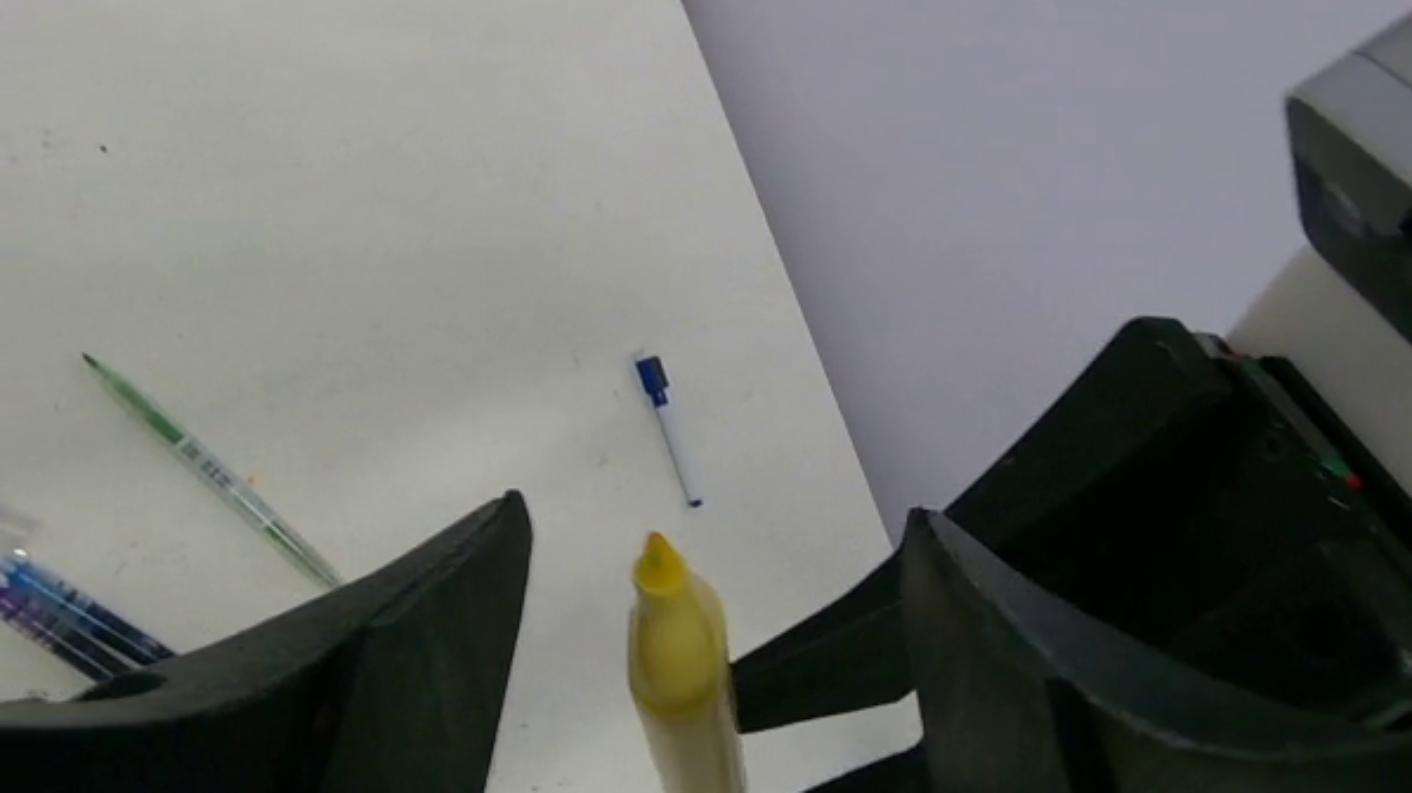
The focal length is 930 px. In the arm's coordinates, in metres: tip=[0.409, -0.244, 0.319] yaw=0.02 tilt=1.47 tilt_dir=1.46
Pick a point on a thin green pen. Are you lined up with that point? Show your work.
Thin green pen: pixel (223, 480)
Spot straight below the gripper: (43, 730)
Offset right in the picture ~ 0.027 m
Offset up in the picture ~ 0.105 m
Picture right, in the arm's axes = (cos(yaw), sin(yaw)) = (cos(0.02), sin(0.02)) = (1.000, 0.020)
Picture up, in the arm's axes = (-sin(yaw), cos(yaw)) = (-0.020, 1.000)
Move = offset right * picture right + offset up * picture up = 0.027 * (1.000, 0.020) + 0.105 * (-0.020, 1.000) = (0.025, 0.106) m
Target = tip + move = (0.409, -0.244) + (0.025, 0.106) = (0.434, -0.138) m
Length of the move = sqrt(0.025**2 + 0.106**2) = 0.109 m
Lined up (within 0.02 m)? 0.109 >= 0.02, so no
